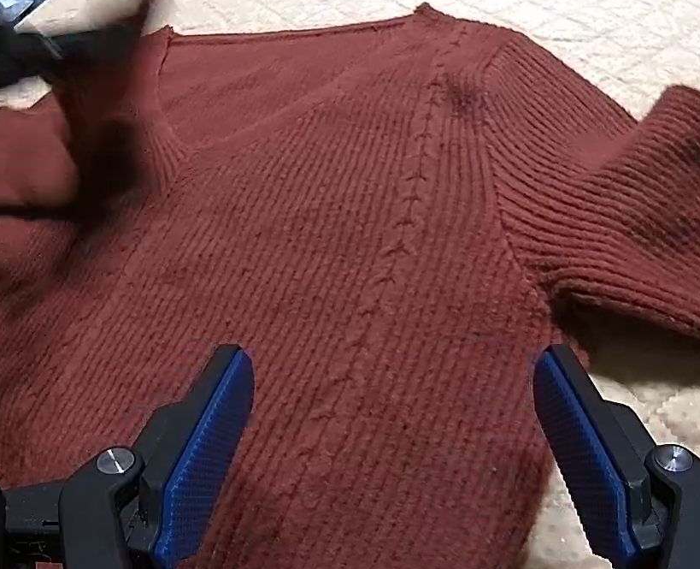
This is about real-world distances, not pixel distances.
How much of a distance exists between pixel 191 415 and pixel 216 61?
0.870 ft

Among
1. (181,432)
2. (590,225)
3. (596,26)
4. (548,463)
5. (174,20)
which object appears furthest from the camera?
(174,20)

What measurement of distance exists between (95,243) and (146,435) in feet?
0.533

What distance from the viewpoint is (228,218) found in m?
0.209

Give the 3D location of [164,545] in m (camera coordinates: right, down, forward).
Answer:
(-0.028, 0.040, 0.069)

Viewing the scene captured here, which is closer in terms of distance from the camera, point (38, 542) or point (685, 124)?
point (38, 542)

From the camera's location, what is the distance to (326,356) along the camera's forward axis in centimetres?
16.3

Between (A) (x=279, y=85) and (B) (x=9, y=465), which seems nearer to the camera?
(B) (x=9, y=465)

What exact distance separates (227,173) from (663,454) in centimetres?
20.2

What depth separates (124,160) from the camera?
0.248m

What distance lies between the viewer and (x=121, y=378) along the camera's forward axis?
0.172 meters

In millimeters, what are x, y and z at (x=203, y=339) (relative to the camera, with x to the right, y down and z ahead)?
(-51, 20, 178)

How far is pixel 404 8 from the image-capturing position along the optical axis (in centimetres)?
29.5

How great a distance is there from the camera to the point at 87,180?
24.8 cm

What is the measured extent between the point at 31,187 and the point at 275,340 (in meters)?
0.190

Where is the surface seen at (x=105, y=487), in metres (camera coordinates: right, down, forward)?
(-0.039, 0.033, 0.073)

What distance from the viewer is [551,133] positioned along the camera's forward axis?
0.196 metres

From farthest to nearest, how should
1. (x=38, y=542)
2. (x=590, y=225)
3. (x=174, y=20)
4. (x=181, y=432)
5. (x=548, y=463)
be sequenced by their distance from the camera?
1. (x=174, y=20)
2. (x=590, y=225)
3. (x=548, y=463)
4. (x=181, y=432)
5. (x=38, y=542)

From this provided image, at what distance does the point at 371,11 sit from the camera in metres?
0.301

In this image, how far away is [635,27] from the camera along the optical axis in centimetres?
24.0

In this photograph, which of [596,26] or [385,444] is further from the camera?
[596,26]

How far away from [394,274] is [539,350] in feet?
0.178

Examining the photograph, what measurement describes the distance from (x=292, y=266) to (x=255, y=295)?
0.017 meters
